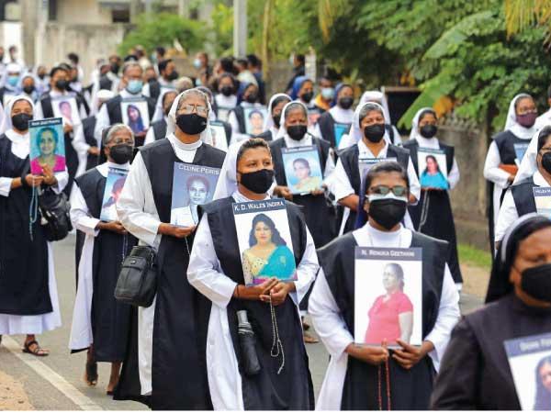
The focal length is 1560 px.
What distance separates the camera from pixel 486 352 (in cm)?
527

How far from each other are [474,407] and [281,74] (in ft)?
84.2

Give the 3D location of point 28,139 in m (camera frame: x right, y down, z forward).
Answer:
(-1.95, -0.52, 12.24)

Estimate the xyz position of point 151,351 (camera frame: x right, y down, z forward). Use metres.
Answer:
(-0.73, 0.85, 9.10)

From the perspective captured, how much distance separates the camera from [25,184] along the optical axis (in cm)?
1212

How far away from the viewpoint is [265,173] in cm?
790

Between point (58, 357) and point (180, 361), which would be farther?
point (58, 357)

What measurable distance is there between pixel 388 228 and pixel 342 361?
597 millimetres

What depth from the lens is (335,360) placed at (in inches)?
262

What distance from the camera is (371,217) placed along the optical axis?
666cm

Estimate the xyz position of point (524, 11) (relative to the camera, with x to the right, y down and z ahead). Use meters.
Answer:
(2.34, -1.83, 14.60)

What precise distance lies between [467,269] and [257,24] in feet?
44.8

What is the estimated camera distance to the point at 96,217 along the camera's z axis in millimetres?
10827

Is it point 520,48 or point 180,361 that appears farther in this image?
point 520,48

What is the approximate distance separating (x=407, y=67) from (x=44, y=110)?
630cm

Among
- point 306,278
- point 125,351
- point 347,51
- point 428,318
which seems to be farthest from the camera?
point 347,51

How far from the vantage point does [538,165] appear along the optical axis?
10092 millimetres

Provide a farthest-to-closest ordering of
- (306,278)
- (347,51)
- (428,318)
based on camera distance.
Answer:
1. (347,51)
2. (306,278)
3. (428,318)

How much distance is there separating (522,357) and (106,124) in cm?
1280

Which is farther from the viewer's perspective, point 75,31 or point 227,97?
point 75,31

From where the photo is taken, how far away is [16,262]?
40.5ft

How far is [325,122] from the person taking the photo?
54.1 ft

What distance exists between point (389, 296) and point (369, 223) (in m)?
0.38
